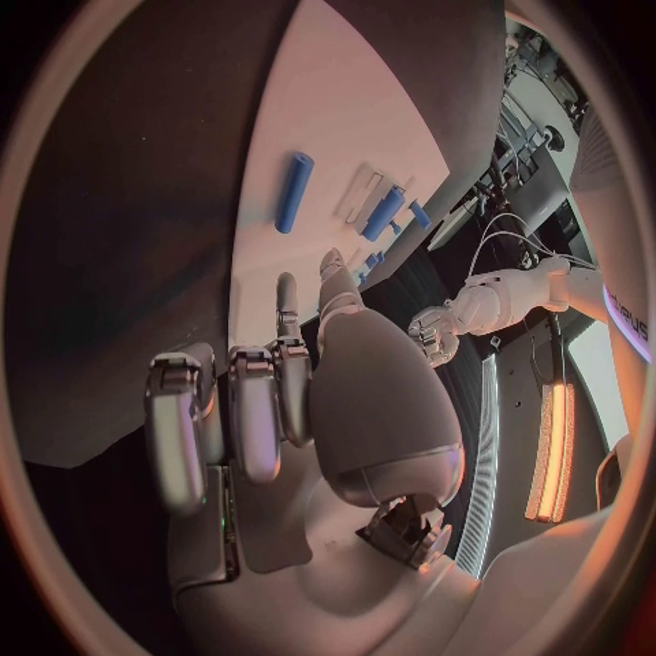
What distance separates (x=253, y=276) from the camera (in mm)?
176

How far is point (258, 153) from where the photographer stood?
86mm

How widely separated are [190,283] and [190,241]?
0.04 metres

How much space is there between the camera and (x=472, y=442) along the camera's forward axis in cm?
152.1

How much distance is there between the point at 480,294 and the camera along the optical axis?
308 mm

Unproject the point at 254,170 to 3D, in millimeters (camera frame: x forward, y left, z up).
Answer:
(93, 42, 78)

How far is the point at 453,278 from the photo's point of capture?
237.3 cm

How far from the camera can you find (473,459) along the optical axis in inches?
56.76

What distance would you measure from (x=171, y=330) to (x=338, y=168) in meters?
0.20

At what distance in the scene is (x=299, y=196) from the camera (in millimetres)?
113

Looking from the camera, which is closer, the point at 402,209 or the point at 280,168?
the point at 280,168

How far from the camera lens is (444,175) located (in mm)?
270

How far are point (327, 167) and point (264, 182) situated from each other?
0.177 ft

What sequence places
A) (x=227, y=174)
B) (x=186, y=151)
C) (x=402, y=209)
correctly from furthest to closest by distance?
(x=402, y=209), (x=227, y=174), (x=186, y=151)

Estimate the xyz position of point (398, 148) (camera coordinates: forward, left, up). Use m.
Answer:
(0.148, -0.078, 0.150)

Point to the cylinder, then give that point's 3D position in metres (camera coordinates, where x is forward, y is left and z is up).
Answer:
(294, 192), at (0.109, 0.019, 0.072)

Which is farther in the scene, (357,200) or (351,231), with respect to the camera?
(351,231)

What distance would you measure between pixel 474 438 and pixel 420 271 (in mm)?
1776
